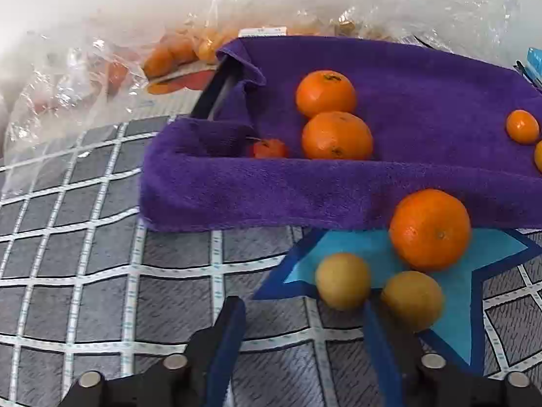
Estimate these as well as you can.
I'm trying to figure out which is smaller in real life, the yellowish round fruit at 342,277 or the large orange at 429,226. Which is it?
yellowish round fruit
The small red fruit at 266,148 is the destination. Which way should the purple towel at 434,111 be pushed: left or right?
left
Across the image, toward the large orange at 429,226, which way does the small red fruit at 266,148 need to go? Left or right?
right
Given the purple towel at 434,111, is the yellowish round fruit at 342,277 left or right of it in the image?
left
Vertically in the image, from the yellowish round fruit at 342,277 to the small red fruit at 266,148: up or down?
up
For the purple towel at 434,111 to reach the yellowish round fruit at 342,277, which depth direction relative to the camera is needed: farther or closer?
closer
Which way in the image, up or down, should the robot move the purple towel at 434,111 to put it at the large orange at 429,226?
down
